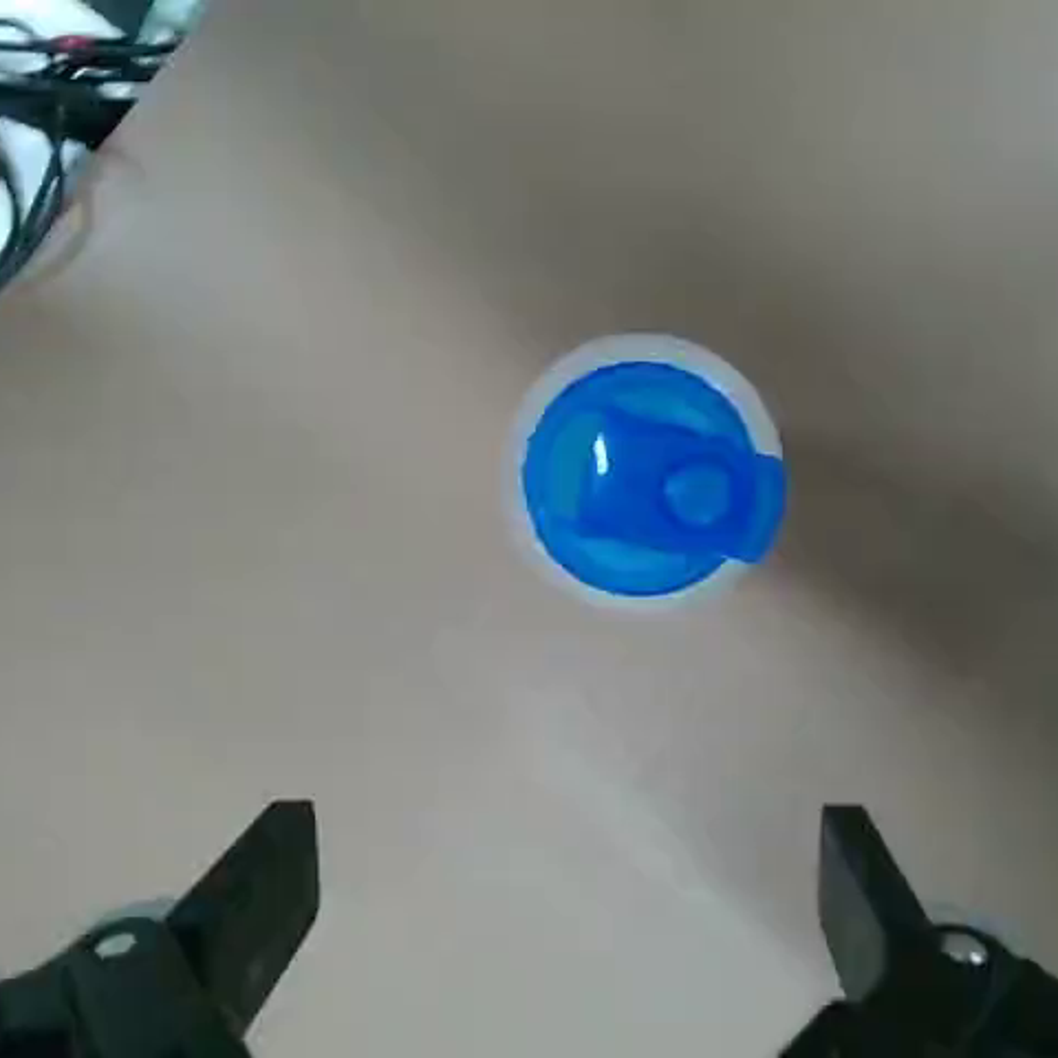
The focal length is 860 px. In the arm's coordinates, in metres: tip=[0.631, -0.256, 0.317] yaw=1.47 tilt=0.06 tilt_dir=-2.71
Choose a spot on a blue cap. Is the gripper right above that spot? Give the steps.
Blue cap: pixel (651, 486)
Spot straight below the gripper: (630, 589)
Gap right in the picture ≈ 0.013 m
Gap up in the picture ≈ 0.060 m
Picture right, in the arm's axes = (cos(yaw), sin(yaw)) = (cos(1.47), sin(1.47)) = (0.101, 0.995)
Picture up, in the arm's axes = (-sin(yaw), cos(yaw)) = (-0.995, 0.101)
Move = gap right × picture right + gap up × picture up = 0.013 × (0.101, 0.995) + 0.060 × (-0.995, 0.101) = (-0.058, 0.019) m
Target = tip + move = (0.631, -0.256) + (-0.058, 0.019) = (0.573, -0.237) m
Distance to move = √((-0.058)² + 0.019²) = 0.061 m
Lined up (within 0.02 m)? 0.061 ≥ 0.02, so no
